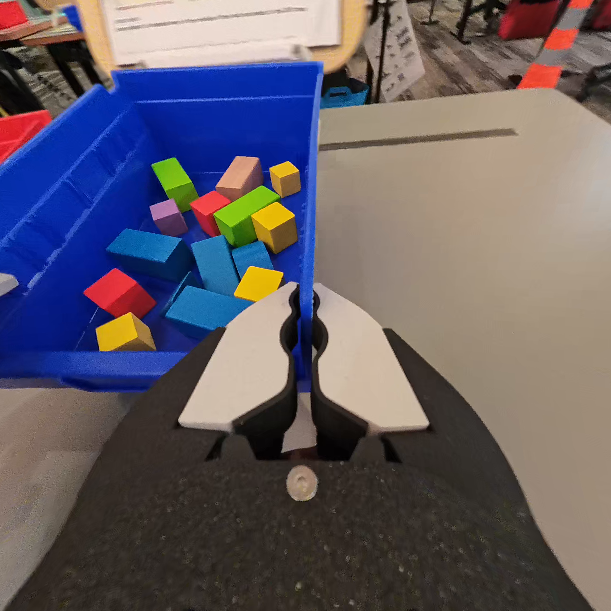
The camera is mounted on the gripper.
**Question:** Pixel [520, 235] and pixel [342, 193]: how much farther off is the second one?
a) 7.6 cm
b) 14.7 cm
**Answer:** a) 7.6 cm

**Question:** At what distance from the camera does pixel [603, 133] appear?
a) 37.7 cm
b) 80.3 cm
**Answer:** a) 37.7 cm

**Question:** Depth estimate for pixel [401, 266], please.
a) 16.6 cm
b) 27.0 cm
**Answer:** b) 27.0 cm

